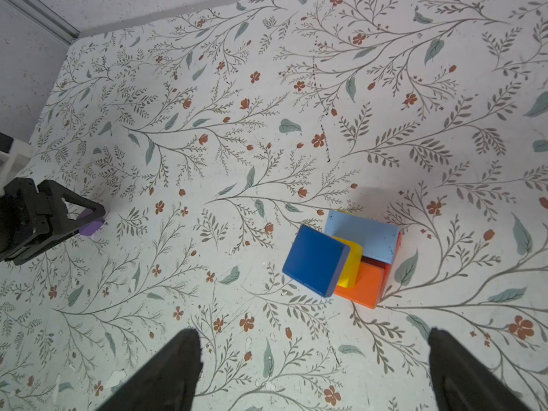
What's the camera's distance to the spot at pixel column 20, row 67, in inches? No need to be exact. Roughly 26 in.
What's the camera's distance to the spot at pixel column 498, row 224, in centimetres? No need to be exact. Around 21 cm.
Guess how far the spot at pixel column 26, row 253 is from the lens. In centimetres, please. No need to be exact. I'd say 37 cm.
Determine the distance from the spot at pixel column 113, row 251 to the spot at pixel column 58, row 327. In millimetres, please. My estimate is 122 mm.
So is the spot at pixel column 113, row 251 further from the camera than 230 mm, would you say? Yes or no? Yes
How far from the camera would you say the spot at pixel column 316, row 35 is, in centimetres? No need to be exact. It's about 35 cm away.
